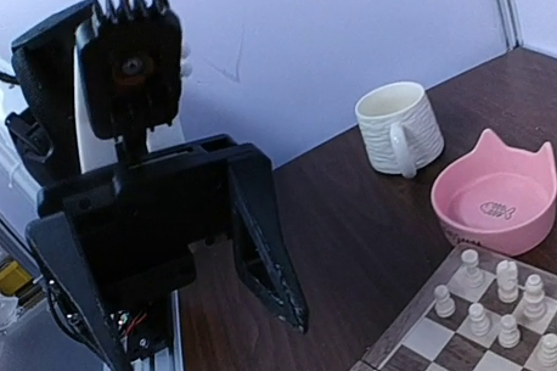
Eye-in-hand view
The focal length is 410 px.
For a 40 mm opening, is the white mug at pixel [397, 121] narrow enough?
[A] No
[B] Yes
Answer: [A]
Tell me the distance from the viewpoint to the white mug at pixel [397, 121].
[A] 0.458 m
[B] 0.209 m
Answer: [A]
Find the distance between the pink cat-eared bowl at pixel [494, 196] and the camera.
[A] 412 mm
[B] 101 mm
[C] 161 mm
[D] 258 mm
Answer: [A]
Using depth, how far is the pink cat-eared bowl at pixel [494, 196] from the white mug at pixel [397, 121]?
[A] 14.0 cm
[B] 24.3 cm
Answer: [A]
